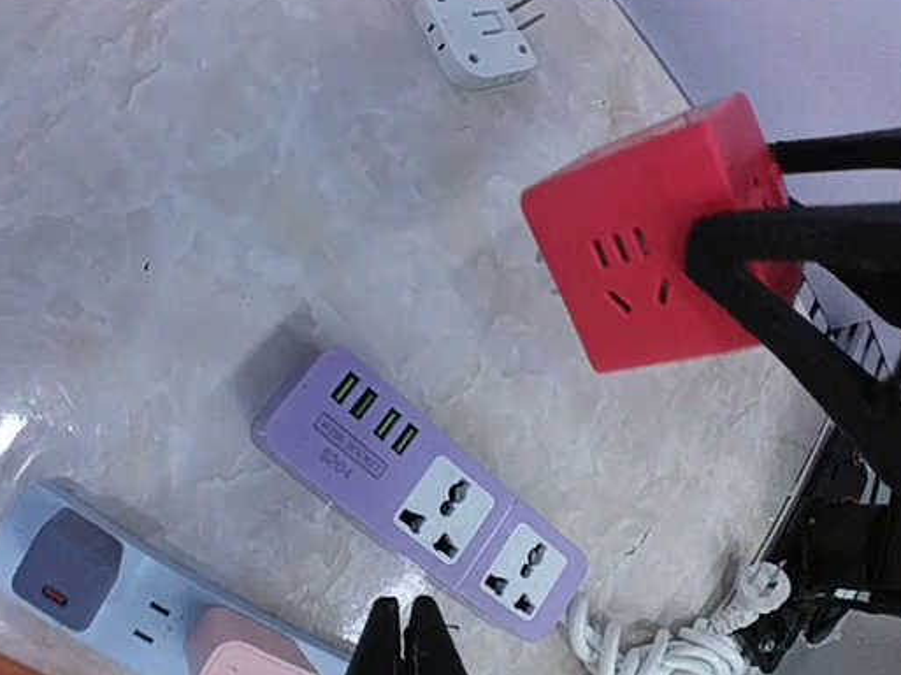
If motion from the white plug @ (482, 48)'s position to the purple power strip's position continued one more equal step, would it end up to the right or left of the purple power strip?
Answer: left
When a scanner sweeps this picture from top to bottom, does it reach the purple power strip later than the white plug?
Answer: yes
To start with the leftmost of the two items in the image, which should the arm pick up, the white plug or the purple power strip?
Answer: the purple power strip
